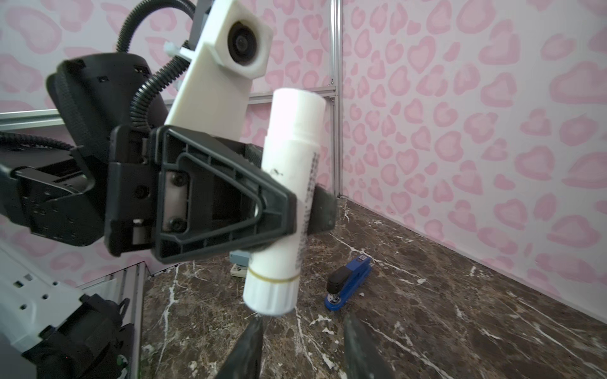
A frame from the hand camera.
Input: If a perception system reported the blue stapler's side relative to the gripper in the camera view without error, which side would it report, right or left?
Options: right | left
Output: right
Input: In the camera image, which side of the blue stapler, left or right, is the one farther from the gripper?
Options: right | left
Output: right
